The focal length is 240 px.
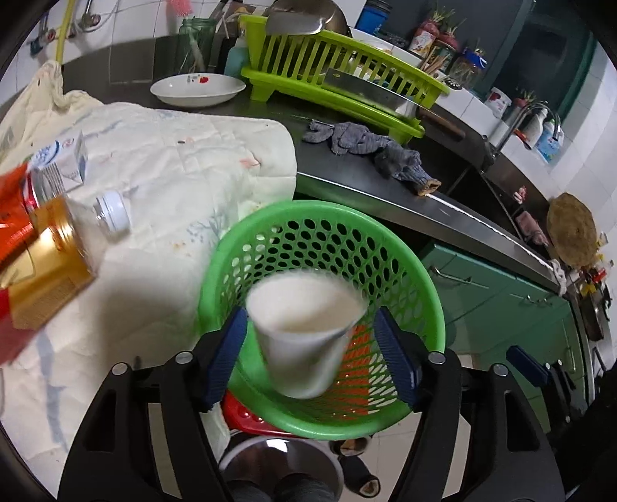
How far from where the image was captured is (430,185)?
35.1cm

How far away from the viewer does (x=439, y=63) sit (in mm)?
485

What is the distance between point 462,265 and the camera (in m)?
0.403

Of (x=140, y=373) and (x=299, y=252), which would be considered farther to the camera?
(x=299, y=252)

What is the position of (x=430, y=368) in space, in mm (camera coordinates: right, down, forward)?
(41, 41, 67)

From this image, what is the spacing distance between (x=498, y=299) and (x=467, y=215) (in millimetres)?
340

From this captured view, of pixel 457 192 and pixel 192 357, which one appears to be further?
pixel 457 192

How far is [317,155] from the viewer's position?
1.051 ft

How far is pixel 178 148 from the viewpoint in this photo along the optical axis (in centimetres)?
22.5

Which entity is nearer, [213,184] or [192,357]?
[192,357]

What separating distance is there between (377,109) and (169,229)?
417mm

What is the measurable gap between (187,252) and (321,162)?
22.0 centimetres

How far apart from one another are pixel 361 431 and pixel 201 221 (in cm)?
22.3

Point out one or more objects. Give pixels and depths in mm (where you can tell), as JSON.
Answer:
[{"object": "green perforated plastic basket", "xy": [420, 278], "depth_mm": 287}, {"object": "upright white paper cup", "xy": [305, 333]}]

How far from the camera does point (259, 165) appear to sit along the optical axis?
0.250 m

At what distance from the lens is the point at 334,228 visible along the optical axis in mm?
322

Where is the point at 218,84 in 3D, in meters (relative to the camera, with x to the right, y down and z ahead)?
(-0.191, -0.341, 0.380)

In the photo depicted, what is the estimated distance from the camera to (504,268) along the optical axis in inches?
16.73
